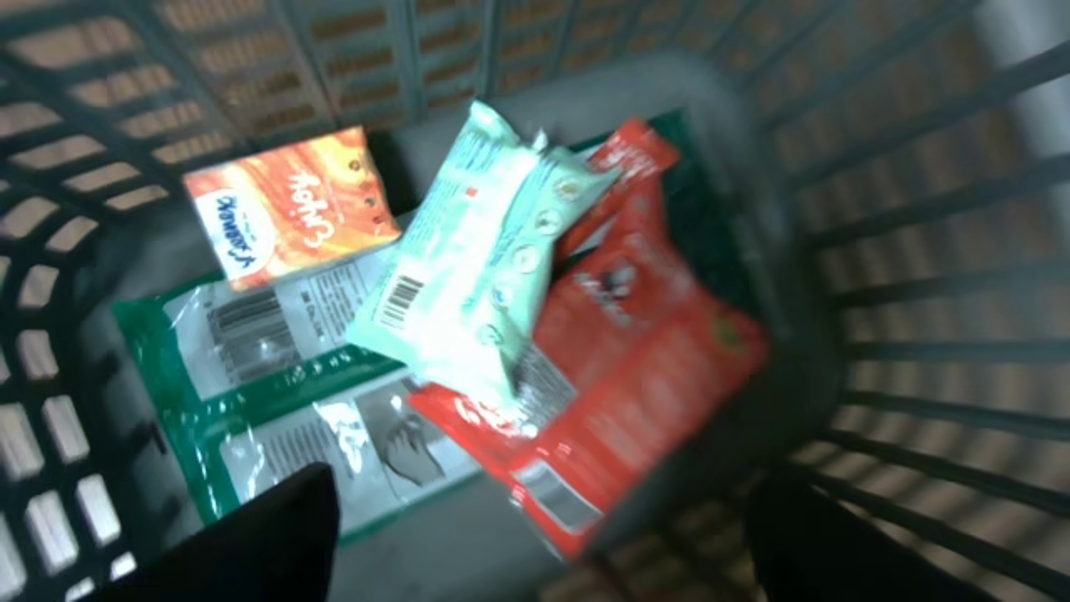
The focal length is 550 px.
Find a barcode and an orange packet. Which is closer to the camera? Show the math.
Barcode: at (562, 502), depth: about 25.0 cm
Orange packet: at (288, 201), depth: about 22.3 cm
Comparison: 22.3 < 25.0
Closer: orange packet
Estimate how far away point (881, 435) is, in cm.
26.2
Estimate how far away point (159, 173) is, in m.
0.217
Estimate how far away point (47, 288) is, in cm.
22.2
